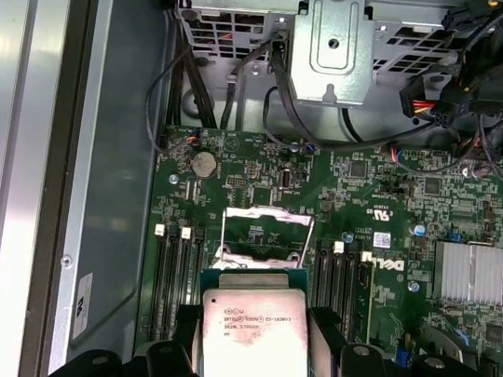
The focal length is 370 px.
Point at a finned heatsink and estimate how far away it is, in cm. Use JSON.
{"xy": [470, 270], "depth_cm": 27.2}
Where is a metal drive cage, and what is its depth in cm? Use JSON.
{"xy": [331, 23], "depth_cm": 22.0}
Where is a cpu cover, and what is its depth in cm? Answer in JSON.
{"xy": [264, 235], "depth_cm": 29.2}
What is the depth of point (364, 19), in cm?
22.2
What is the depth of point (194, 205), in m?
0.30
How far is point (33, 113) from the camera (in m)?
0.34
